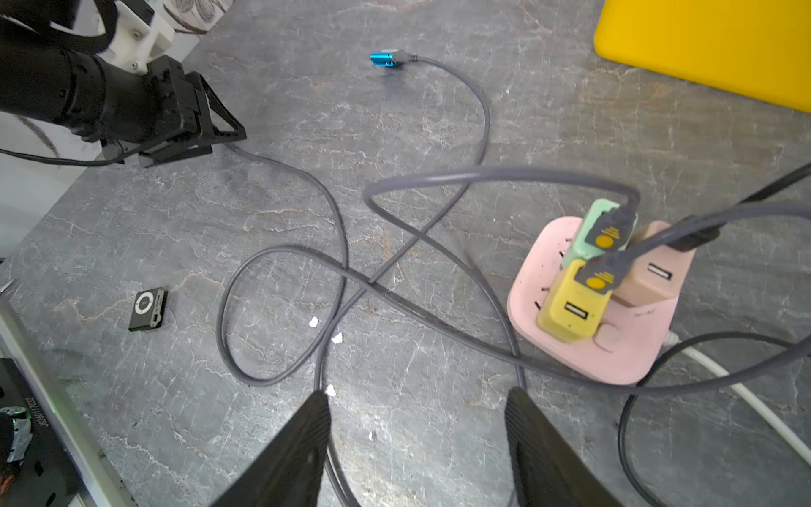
required vertical gripper shift to the blue player seen at (383, 58), wrist frame - 12.3 cm up
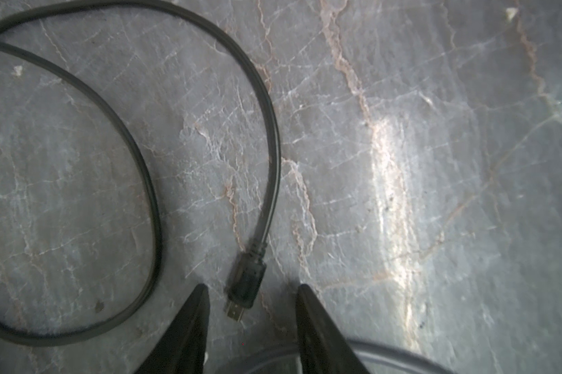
required vertical gripper shift to the small plug seen at (246, 281), wrist frame - 0.5 cm up
